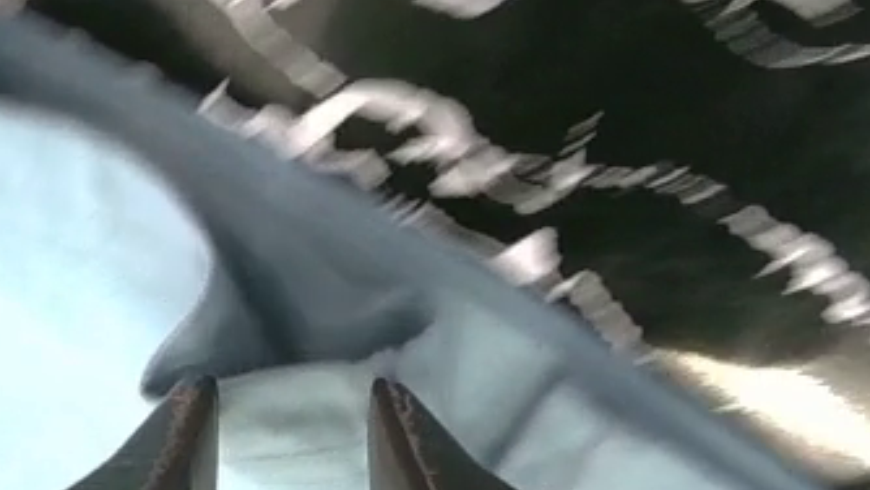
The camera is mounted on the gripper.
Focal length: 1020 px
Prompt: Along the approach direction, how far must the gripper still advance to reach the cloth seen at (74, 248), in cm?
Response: About 3.6 centimetres.

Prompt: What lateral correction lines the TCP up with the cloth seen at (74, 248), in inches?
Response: Left by 1.5 inches.

